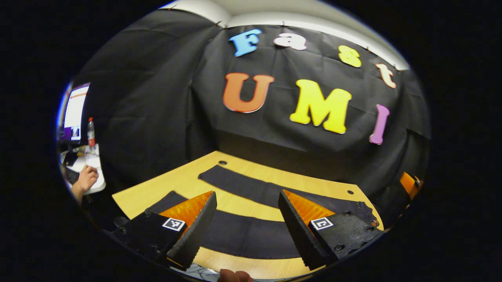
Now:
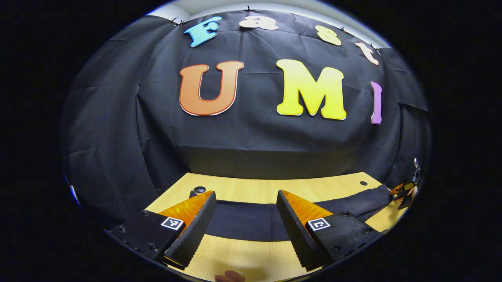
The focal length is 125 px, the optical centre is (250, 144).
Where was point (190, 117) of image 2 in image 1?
[229, 111]
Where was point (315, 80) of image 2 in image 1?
[324, 98]
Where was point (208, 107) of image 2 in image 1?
[243, 107]
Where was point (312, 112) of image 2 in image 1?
[316, 124]
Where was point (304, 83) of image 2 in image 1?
[315, 100]
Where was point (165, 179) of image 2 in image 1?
[195, 153]
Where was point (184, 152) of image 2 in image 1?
[218, 135]
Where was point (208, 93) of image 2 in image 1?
[244, 96]
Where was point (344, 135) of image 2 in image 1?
[340, 146]
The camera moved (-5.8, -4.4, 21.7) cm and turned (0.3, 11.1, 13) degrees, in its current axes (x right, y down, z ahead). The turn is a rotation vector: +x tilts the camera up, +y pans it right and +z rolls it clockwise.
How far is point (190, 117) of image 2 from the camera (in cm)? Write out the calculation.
Same point in image 1: (229, 111)
Lens distortion: too large to triangulate
Estimated depth: about 50.2 cm
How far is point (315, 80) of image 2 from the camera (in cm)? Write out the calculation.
Same point in image 1: (324, 98)
Lens distortion: too large to triangulate
Estimated depth: about 43.9 cm
